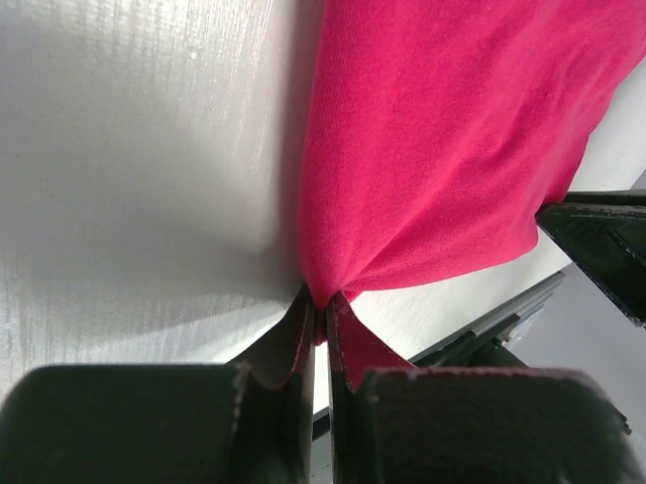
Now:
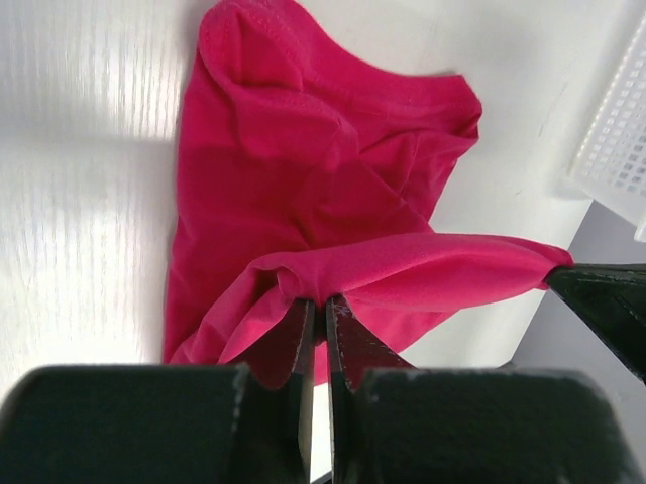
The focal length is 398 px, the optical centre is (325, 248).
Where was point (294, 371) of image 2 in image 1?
on the gripper
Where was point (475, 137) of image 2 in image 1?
out of view
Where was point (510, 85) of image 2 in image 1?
out of view
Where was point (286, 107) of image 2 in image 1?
out of view
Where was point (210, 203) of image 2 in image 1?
out of view
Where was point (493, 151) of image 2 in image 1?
out of view
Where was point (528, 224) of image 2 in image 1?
out of view
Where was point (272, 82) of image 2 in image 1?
out of view
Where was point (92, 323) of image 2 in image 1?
out of view
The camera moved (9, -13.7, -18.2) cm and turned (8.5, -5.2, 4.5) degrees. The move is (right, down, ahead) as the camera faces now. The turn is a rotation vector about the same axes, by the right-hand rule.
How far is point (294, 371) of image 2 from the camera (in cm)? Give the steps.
Match in image 1: it moves with the camera, so can't triangulate
Depth by eye ~ 7.2 cm
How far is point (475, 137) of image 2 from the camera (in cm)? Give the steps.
Match in image 1: out of view, so can't triangulate
Depth by eye ~ 31.1 cm
